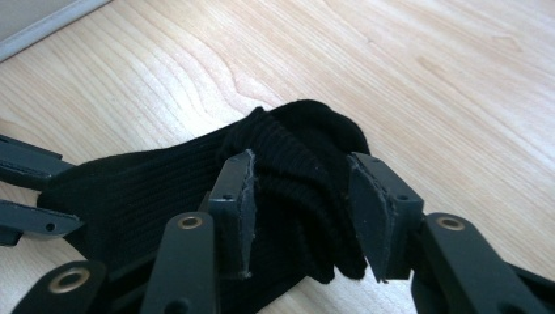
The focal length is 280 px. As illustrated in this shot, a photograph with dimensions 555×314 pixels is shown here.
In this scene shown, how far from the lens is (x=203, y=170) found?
13.8 cm

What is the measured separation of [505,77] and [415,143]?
8.7cm

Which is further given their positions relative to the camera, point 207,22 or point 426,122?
point 207,22

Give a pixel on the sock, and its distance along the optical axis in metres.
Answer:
(295, 162), 0.108 metres

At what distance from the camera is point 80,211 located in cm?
10.9

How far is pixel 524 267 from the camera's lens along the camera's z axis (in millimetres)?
143

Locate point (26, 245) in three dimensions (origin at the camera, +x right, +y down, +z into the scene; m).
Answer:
(-0.131, 0.046, 0.148)

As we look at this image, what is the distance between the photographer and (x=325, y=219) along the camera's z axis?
103 millimetres

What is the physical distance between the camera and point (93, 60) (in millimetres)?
197

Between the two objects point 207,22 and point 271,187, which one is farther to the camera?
point 207,22

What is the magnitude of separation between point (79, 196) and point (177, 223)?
70mm

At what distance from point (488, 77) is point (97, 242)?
0.802 feet

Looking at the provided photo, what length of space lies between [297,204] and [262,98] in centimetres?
9.8

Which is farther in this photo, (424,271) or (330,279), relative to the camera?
(330,279)

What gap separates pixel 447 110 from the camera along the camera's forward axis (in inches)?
7.11

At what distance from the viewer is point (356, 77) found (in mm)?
191

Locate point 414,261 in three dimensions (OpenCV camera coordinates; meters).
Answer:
(0.033, 0.025, 0.067)

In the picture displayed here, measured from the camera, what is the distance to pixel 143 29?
209 mm
